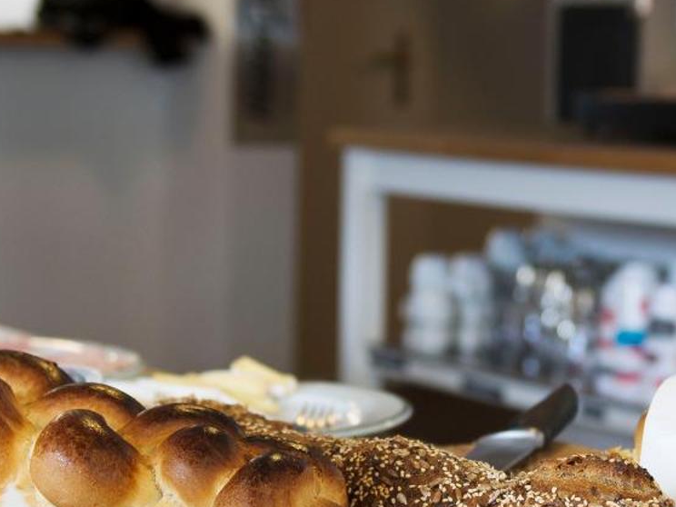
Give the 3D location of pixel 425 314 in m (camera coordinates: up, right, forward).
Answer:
(-0.12, 0.17, 3.85)

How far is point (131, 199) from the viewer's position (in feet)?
19.2

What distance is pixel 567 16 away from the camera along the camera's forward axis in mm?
4954

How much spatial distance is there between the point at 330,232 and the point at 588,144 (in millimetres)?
3152

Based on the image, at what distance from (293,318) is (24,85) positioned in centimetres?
110

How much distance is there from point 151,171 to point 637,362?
110 inches

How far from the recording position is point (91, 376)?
138 cm

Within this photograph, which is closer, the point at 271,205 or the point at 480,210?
the point at 271,205

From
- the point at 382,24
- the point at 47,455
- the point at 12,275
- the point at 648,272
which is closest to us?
the point at 47,455

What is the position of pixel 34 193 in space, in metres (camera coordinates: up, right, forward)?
(0.17, -0.89, 5.68)

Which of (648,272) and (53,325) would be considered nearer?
(648,272)

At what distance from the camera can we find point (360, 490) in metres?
1.03

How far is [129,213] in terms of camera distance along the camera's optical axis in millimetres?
5842

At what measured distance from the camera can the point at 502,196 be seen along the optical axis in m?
3.68

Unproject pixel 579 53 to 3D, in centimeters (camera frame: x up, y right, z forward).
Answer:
(51, 62, 494)

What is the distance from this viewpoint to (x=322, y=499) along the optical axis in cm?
98

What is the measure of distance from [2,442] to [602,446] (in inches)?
96.5

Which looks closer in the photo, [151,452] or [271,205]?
[151,452]

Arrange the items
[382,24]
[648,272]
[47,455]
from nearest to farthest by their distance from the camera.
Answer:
1. [47,455]
2. [648,272]
3. [382,24]

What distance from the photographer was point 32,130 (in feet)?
18.5

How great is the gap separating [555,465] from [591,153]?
232cm

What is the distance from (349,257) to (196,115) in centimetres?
179

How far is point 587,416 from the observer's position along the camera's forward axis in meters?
3.35
